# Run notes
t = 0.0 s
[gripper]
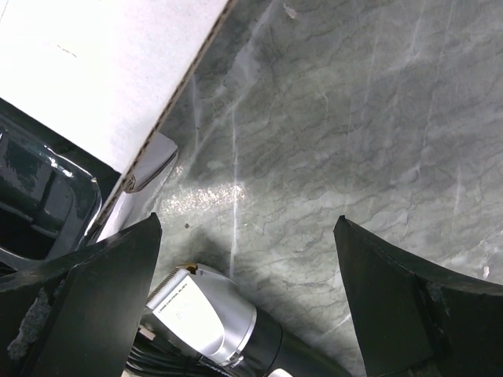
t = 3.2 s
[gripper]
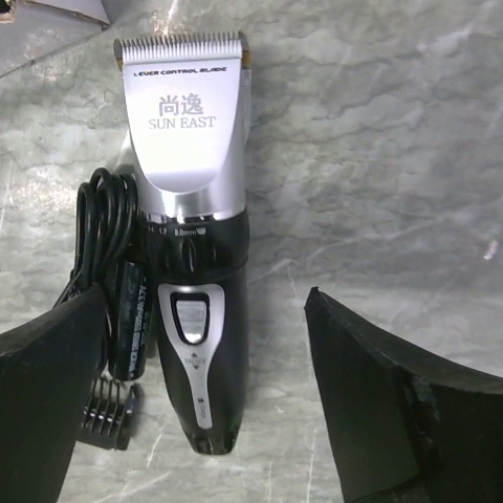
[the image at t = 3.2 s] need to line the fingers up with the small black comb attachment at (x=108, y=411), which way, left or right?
From what I can see, left.
